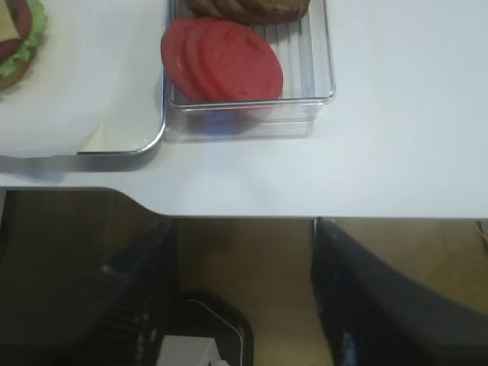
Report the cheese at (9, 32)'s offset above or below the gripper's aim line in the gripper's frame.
up: 6.1 centimetres
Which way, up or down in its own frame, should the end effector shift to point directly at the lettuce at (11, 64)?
up
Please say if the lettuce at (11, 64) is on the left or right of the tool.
left
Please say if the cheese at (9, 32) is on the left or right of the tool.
left
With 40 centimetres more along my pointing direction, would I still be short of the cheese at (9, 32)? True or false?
false
